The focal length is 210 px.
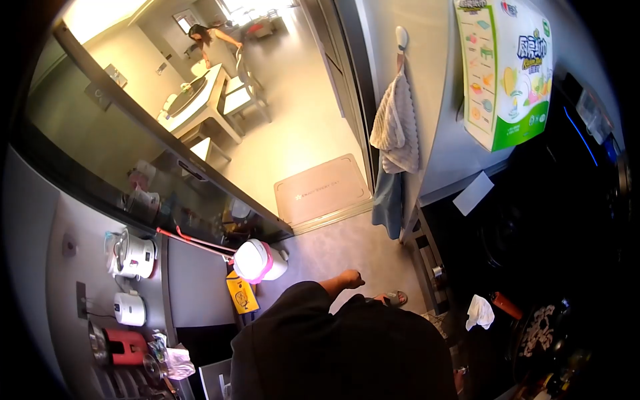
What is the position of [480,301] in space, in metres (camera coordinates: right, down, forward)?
(0.540, 0.329, 0.453)

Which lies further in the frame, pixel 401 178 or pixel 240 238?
pixel 240 238

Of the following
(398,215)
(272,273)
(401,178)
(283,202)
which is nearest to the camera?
(401,178)

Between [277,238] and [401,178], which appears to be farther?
[277,238]

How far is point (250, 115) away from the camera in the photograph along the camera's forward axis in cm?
245.4

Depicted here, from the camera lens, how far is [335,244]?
1.508 m

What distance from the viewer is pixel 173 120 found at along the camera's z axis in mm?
1683

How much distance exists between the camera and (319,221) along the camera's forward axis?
1623 millimetres

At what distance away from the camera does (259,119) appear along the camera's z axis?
2.364 m

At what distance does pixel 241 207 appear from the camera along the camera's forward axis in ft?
5.161

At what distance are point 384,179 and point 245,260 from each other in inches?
39.66

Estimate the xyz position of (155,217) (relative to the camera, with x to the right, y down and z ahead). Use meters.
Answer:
(-1.083, 0.101, 1.065)

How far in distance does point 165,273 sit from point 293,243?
992 mm

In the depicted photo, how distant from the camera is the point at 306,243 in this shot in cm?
155.9

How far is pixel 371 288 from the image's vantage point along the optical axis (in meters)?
1.316

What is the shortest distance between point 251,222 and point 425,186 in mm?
1375

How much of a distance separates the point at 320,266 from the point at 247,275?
0.552m

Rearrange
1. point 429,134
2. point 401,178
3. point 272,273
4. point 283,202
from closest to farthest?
point 429,134 → point 401,178 → point 272,273 → point 283,202

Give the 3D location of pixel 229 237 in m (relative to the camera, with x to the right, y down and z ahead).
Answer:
(-0.742, 0.298, 1.625)

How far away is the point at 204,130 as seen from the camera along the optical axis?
2.151 meters

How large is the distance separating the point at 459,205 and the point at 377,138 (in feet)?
1.261

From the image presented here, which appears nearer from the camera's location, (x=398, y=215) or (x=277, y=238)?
(x=398, y=215)

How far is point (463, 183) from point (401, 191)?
0.884ft
